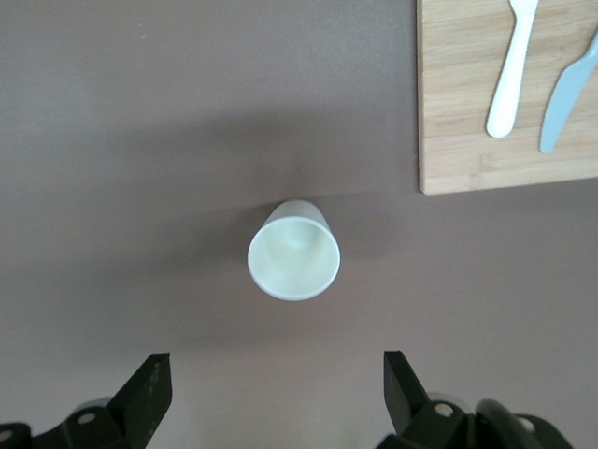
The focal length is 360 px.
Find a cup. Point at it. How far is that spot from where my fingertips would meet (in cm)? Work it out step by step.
Where the fingertips would meet: at (277, 357), depth ≈ 16.4 cm
Cup: at (295, 234), depth ≈ 37.8 cm
Ahead = object depth - fingertip depth = 37.8 - 16.4 = 21.4 cm
Right of the fingertips ≈ 0.5 cm
Down from the fingertips ≈ -5.1 cm
Straight-line distance = √(ahead² + right² + down²) = √(21.4² + 0.5² + (-5.1)²) = 22.0 cm
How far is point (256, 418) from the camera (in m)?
0.476
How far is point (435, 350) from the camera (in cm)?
42.9
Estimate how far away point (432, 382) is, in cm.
44.7
